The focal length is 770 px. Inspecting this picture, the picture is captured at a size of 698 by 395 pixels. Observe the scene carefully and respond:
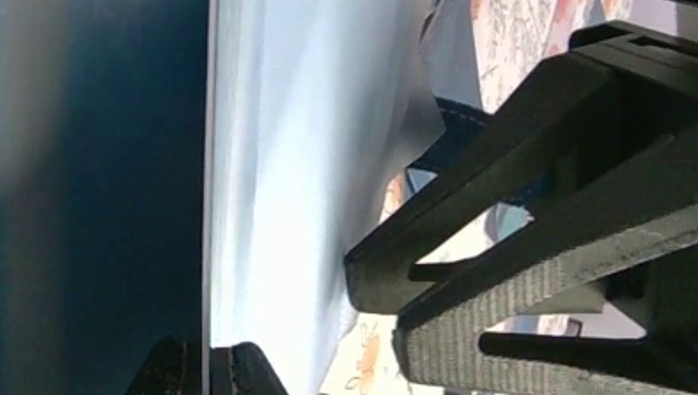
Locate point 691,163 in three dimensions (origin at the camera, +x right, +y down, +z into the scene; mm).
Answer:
(62, -7, 156)

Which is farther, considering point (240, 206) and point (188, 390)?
point (240, 206)

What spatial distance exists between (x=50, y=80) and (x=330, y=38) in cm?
6.4

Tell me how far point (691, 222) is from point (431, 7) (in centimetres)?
9.9

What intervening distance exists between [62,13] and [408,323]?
0.099 metres

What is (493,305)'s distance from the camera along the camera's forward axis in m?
0.159

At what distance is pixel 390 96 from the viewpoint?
183 mm

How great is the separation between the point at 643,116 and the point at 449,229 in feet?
0.166

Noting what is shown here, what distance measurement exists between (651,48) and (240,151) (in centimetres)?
12.4

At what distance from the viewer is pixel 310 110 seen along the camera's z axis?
0.141 metres

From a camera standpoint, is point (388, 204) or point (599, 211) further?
point (388, 204)

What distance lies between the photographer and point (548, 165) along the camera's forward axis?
0.190m

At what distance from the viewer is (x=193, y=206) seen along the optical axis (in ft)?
0.404

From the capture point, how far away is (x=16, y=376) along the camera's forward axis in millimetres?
95

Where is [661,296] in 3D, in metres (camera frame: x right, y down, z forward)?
(0.063, 0.020, 0.177)

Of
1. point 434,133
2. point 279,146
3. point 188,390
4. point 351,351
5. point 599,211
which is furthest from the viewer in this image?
point 351,351

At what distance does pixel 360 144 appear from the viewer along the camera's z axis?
0.169 metres

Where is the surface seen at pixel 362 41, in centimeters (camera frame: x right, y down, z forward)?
(0.2, -3.1, 15.5)

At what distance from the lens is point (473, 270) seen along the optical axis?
161mm

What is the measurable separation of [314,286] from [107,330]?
0.198 feet

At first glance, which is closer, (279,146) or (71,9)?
(71,9)

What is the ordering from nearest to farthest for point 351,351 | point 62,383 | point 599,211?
1. point 62,383
2. point 599,211
3. point 351,351

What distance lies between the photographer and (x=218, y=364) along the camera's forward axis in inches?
3.35
